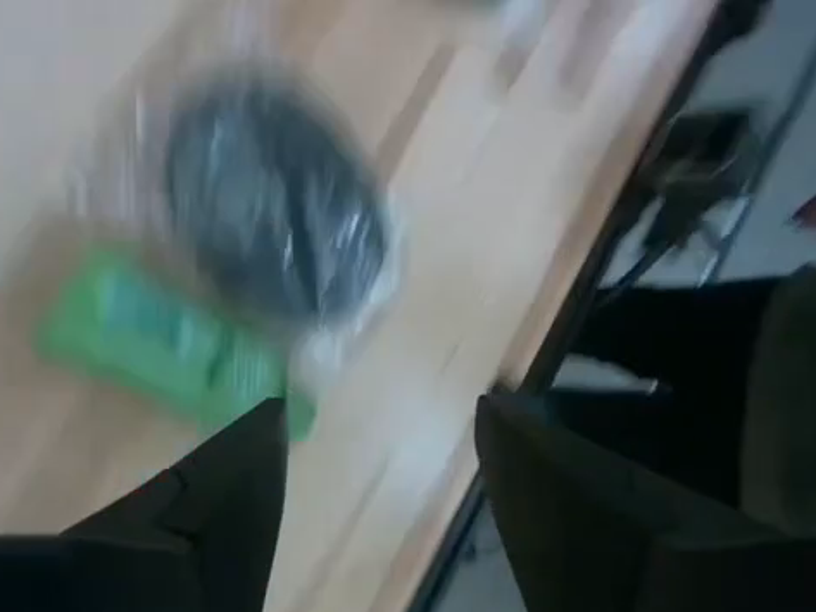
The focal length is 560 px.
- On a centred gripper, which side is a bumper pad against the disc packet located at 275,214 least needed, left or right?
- right
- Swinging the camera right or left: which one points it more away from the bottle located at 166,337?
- right
